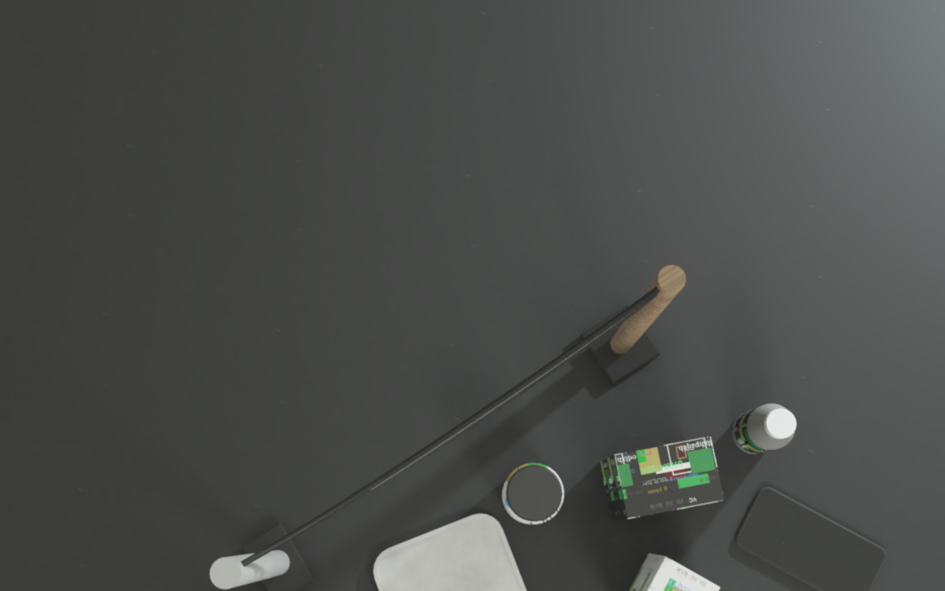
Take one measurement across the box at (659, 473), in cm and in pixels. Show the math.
True size ≈ 6.4 cm
Edges: (655, 447), (667, 511)
Size in pixels = √((667 − 655)² + (511 − 447)²) = 65 px
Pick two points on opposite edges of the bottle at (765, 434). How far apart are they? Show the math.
True size ≈ 4.6 cm
Edges: (757, 408), (771, 450)
Size in pixels = √((771 − 757)² + (450 − 408)²) = 44 px
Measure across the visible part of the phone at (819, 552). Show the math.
True size ≈ 15.5 cm
Edges: (747, 513), (874, 581)
Size in pixels = √((874 − 747)² + (581 − 513)²) = 144 px
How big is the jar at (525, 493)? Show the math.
True size ≈ 6.3 cm
Edges: (502, 493), (563, 493)
Size in pixels = 563 − 502 = 61 px
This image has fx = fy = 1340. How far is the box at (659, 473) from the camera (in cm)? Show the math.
Distance from the camera = focal length × true size ÷ size in pixels = 1340 × 6.4 ÷ 65 = 131.9 cm
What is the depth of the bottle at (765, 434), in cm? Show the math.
Distance from the camera = focal length × true size ÷ size in pixels = 1340 × 4.6 ÷ 44 = 140.1 cm
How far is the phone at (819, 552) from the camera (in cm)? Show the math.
Distance from the camera = focal length × true size ÷ size in pixels = 1340 × 15.5 ÷ 144 = 144.2 cm
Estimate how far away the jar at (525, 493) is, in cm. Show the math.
Distance from the camera = focal length × true size ÷ size in pixels = 1340 × 6.3 ÷ 61 = 138.4 cm
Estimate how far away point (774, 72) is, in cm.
157.6
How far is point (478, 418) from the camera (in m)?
1.248
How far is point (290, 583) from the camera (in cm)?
146.6
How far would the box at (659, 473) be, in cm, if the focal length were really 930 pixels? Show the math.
Distance from the camera = focal length × true size ÷ size in pixels = 930 × 6.4 ÷ 65 = 91.6 cm
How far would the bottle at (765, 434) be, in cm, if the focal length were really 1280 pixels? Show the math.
Distance from the camera = focal length × true size ÷ size in pixels = 1280 × 4.6 ÷ 44 = 133.8 cm
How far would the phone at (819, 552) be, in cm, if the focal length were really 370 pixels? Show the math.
Distance from the camera = focal length × true size ÷ size in pixels = 370 × 15.5 ÷ 144 = 39.8 cm
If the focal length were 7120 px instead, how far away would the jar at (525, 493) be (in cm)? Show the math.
Distance from the camera = focal length × true size ÷ size in pixels = 7120 × 6.3 ÷ 61 = 735.3 cm
